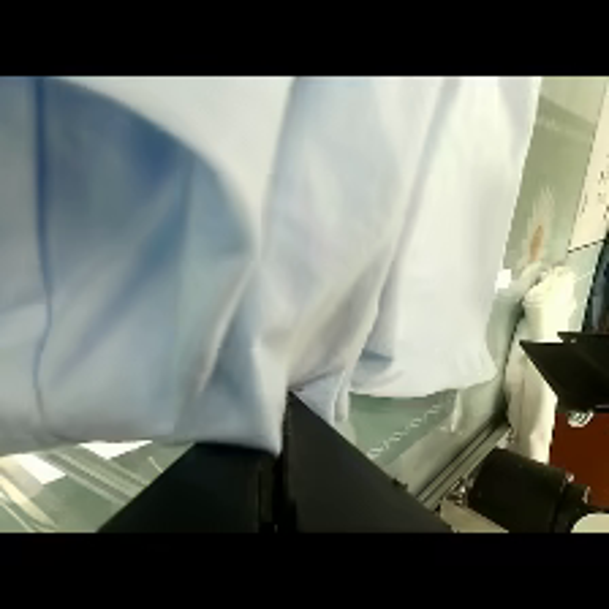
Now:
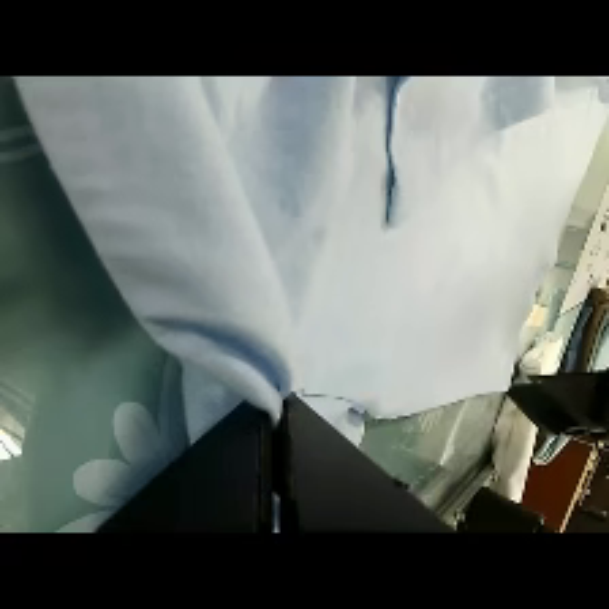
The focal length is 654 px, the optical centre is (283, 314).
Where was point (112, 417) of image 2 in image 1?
out of view
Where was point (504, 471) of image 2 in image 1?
[522, 428]
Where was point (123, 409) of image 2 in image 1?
out of view
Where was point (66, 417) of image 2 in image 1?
out of view
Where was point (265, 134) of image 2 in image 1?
out of view
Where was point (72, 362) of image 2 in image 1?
out of view
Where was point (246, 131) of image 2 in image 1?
out of view
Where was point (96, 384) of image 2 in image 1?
out of view
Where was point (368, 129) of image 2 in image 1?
out of view
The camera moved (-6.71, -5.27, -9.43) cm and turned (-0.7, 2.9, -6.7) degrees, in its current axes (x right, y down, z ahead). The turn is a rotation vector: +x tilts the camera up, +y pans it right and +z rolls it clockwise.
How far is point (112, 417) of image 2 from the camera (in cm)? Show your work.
In image 1: out of view, so can't triangulate
Estimated depth ≈ 18.7 cm
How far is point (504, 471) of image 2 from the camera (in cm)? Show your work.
In image 1: (522, 428)
Lens distortion: small
Corrected for the turn = (522, 428) rotated by (0.7, -2.9, 6.7) degrees = (471, 443)
Shift in x = 471 - 504 = -33 px
Pixels from centre = 471 - 283 = 188 px
Depth = (focal length · move right - pixels from centre · move ahead) / shift = (654 · (-6.71) - 188 · (-9.43)) / (-33) = (-4388.34 - (-1772.84)) / (-33) = -2615.5 / (-33) = 79.3 cm
